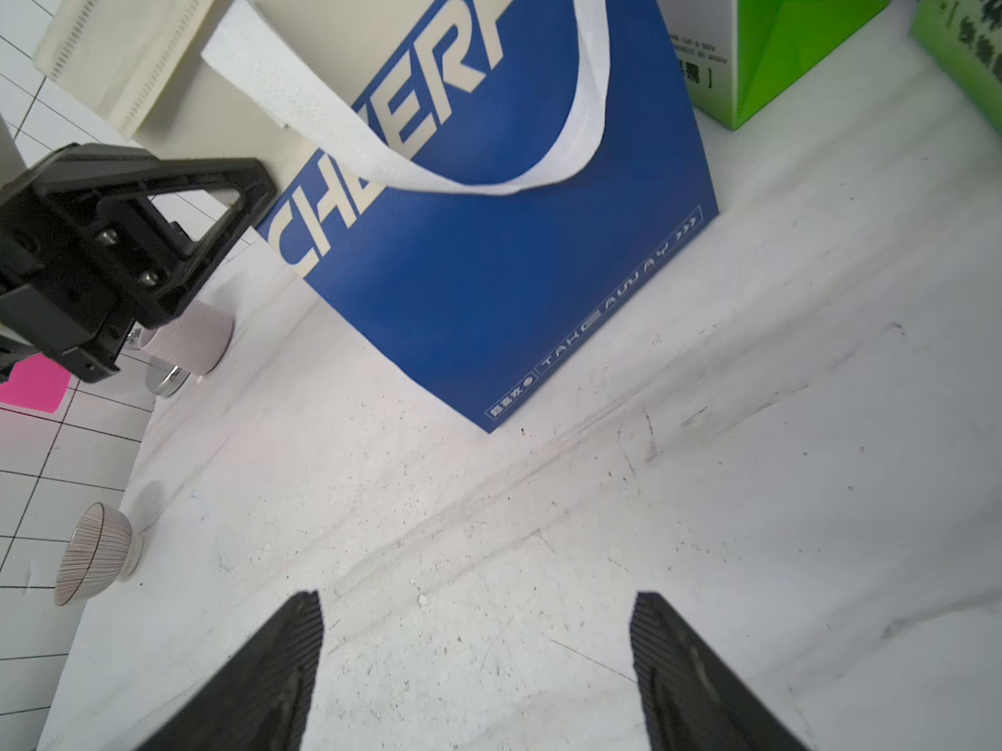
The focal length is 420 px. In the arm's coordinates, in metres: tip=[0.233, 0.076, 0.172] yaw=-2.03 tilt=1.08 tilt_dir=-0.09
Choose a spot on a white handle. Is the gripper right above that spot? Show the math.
White handle: at (248, 53)
Where the gripper would land: (654, 619)
Gap right in the picture ≈ -0.052 m
Gap up in the picture ≈ 0.163 m
Picture right, in the arm's axes = (cos(yaw), sin(yaw)) = (cos(-2.03), sin(-2.03)) = (-0.443, -0.896)
Picture up, in the arm's axes = (-sin(yaw), cos(yaw)) = (0.896, -0.443)
Move = gap right × picture right + gap up × picture up = -0.052 × (-0.443, -0.896) + 0.163 × (0.896, -0.443) = (0.169, -0.026) m
Goal = tip + move = (0.233, 0.076) + (0.169, -0.026) = (0.402, 0.050) m
Distance to move = √(0.169² + (-0.026)²) = 0.171 m
Lined up (within 0.02 m)? 0.171 ≥ 0.02, so no
